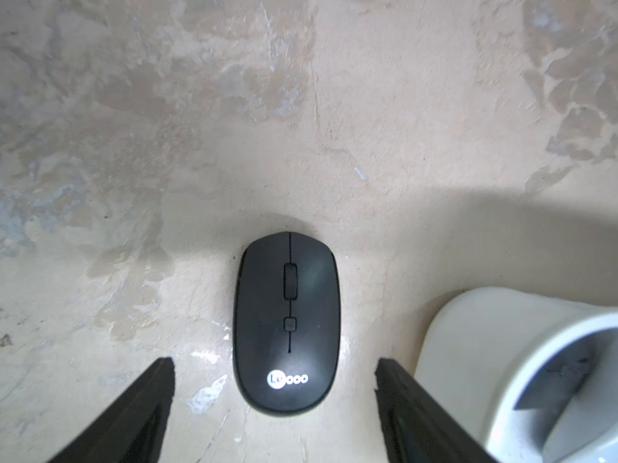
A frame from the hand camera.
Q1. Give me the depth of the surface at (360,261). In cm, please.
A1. 16.0 cm, roughly.

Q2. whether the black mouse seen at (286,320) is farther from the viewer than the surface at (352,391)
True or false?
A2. False.

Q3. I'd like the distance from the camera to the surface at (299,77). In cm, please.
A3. I'd estimate 13.9 cm.

